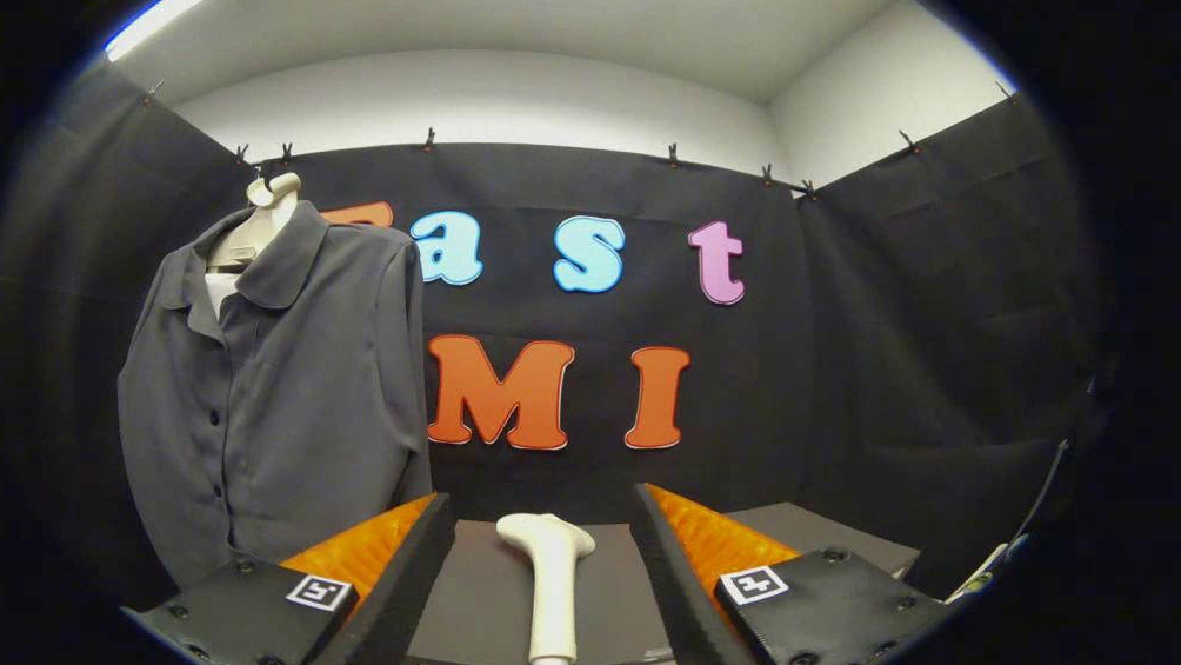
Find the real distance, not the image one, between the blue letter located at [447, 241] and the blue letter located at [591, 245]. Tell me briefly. Around 42.0 centimeters, point to point.
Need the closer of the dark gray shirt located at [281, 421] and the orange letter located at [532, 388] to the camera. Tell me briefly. That would be the dark gray shirt.
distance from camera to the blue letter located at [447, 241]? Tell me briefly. Looks like 106.8 centimeters.
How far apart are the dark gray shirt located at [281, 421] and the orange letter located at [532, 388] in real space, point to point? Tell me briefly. Straight line: 74.6 centimeters.
